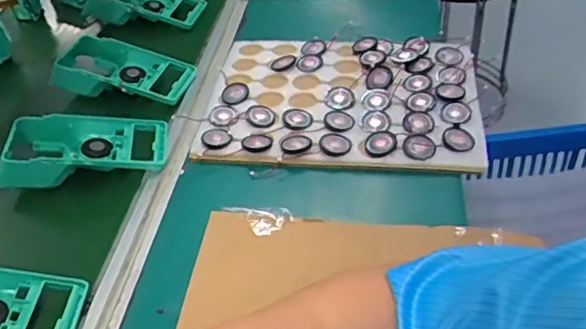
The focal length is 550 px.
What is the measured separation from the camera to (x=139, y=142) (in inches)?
26.65

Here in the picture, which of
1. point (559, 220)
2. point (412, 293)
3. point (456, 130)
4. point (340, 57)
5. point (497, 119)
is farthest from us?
point (497, 119)

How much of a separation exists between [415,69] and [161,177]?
356 millimetres

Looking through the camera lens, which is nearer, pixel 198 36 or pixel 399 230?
pixel 399 230

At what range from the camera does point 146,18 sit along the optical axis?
92.7cm

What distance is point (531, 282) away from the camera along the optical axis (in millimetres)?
309

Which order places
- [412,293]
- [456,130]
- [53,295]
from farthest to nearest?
[456,130], [53,295], [412,293]

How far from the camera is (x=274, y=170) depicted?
2.056 feet

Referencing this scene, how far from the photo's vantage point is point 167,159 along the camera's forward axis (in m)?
0.660

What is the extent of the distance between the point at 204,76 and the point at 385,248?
1.219ft

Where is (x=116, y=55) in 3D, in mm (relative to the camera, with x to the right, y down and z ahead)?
(-259, -160, 814)

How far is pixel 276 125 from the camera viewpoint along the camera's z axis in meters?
0.665

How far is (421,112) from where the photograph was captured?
2.172 feet

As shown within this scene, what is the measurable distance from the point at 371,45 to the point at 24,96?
0.567 meters

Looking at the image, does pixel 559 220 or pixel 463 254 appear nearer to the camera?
pixel 463 254

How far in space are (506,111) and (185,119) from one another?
166.9 cm

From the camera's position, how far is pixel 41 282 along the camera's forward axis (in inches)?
20.38

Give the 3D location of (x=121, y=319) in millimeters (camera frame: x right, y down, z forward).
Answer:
(-155, 141, 501)

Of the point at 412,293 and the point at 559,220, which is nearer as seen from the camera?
the point at 412,293

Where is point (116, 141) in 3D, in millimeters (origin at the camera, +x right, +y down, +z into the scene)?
(-213, -28, 669)

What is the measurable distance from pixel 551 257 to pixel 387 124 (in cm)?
35.8

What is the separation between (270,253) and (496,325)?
0.913 feet

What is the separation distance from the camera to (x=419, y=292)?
0.367 meters
